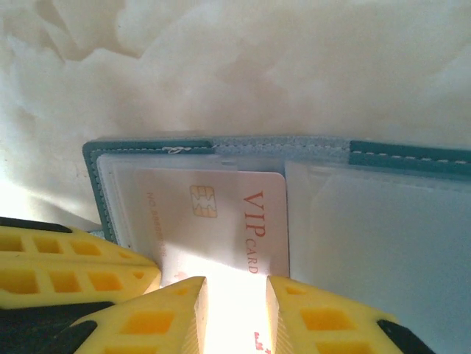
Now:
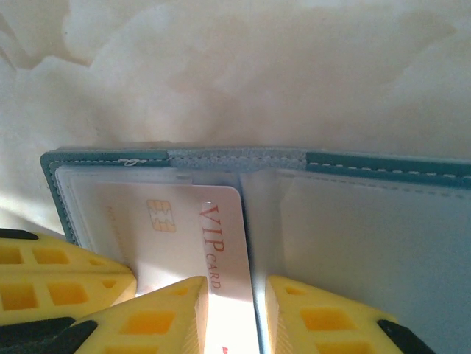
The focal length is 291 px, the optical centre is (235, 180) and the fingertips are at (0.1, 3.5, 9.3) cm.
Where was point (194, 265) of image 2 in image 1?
[232, 250]
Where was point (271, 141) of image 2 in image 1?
[317, 129]
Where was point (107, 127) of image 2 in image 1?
[151, 116]
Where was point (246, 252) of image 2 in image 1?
[286, 237]
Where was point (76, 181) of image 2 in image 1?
[118, 167]
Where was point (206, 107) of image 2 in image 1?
[253, 97]
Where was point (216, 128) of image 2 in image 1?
[263, 118]
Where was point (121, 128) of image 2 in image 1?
[166, 118]
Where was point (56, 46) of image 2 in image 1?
[107, 39]
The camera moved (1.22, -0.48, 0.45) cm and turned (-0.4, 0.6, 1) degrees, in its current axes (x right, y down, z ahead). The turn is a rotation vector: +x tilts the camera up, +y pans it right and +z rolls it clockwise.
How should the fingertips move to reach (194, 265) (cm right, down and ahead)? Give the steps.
In image 1: (232, 250)
Lens distortion: small
With the camera's turn undone = (232, 250) rotated by (0.4, -0.6, -1) degrees = (230, 248)
Shift in x = 230 − 194 = 36 px
Pixels from centre = 230 − 235 = -5 px
Depth = (focal length × move right − pixels from centre × move ahead) ÷ shift = (291 × 1.22 − (-5) × 0.45) ÷ 36 = (355.02 − (-2.25)) ÷ 36 = 357.27 ÷ 36 = 9.9 cm
Right of the camera = (x − centre x) × depth ÷ focal length = (194 − 235) × 9.9 ÷ 291 = -1.4 cm
Down from the camera = (y − centre y) × depth ÷ focal length = (265 − 180) × 9.9 ÷ 291 = 2.9 cm
Offset = (right, down, depth) − fingertips = (-1.4, 2.9, 9.9) − (0.1, 3.5, 9.3) = (-1.5, -0.6, 0.6) cm
Between the fingers? maybe
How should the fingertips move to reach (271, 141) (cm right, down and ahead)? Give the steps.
In image 1: (317, 129)
Lens distortion: small
With the camera's turn undone = (317, 129) rotated by (0.4, -0.6, -1) degrees = (313, 126)
Shift in x = 313 − 271 = 42 px
Pixels from centre = 313 − 235 = 78 px
Depth = (focal length × move right − pixels from centre × move ahead) ÷ shift = (291 × 1.22 − 78 × 0.45) ÷ 42 = (355.02 − 35.1) ÷ 42 = 319.92 ÷ 42 = 7.6 cm
Right of the camera = (x − centre x) × depth ÷ focal length = (271 − 235) × 7.6 ÷ 291 = 0.9 cm
Down from the camera = (y − centre y) × depth ÷ focal length = (141 − 180) × 7.6 ÷ 291 = -1.0 cm
Offset = (right, down, depth) − fingertips = (0.9, -1.0, 7.6) − (0.1, 3.5, 9.3) = (0.8, -4.5, -1.7) cm
Between the fingers? no
